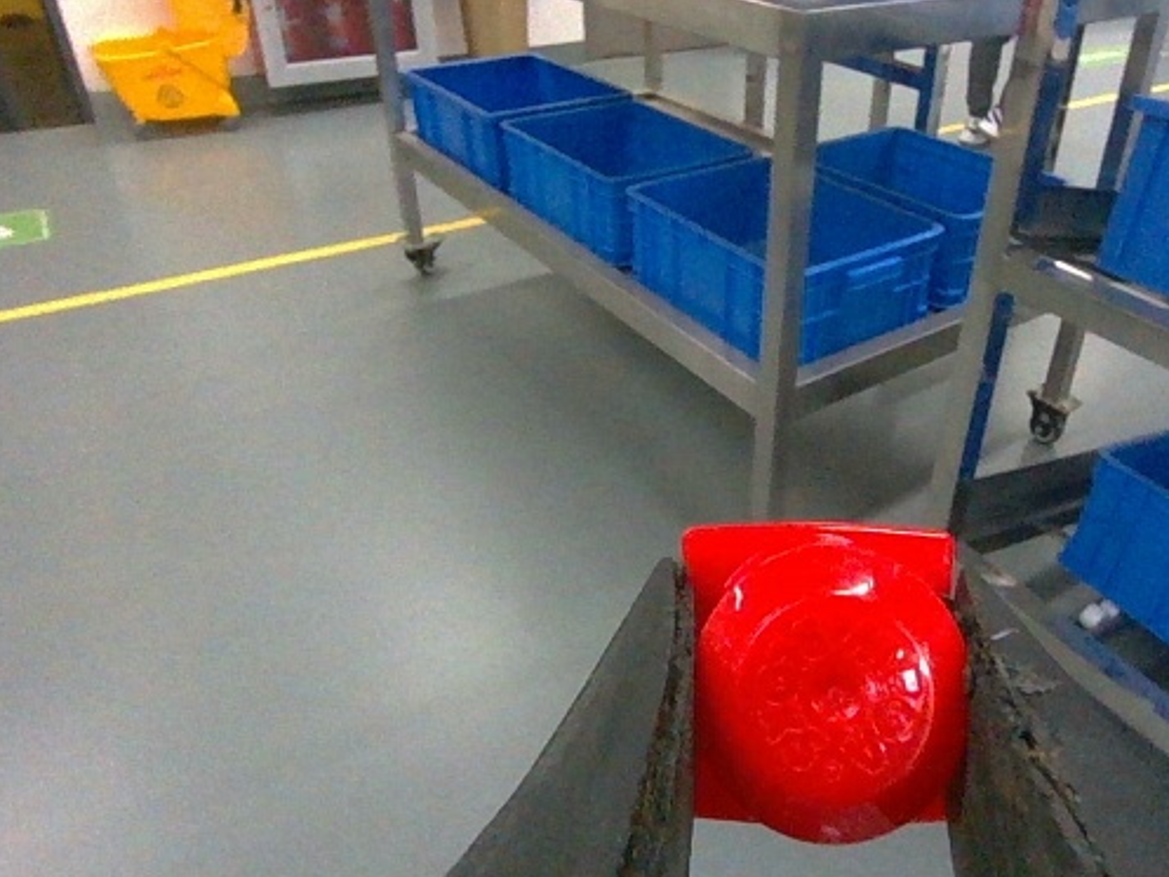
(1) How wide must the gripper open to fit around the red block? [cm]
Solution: 2.4 centimeters.
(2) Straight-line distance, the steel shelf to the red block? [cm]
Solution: 96.0 centimeters.
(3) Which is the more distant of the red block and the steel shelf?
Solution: The steel shelf.
